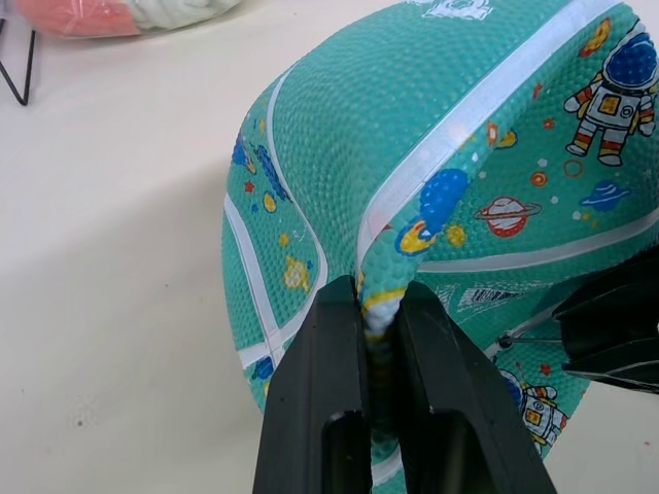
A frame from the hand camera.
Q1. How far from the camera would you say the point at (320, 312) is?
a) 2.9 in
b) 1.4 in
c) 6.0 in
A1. a) 2.9 in

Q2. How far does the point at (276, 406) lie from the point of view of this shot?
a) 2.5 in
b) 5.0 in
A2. a) 2.5 in

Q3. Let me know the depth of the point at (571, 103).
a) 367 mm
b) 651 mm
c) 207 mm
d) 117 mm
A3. d) 117 mm

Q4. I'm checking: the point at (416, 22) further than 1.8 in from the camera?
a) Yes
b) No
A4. a) Yes

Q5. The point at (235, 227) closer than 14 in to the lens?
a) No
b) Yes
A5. b) Yes

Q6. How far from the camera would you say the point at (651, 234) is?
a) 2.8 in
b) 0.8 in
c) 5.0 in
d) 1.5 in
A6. c) 5.0 in

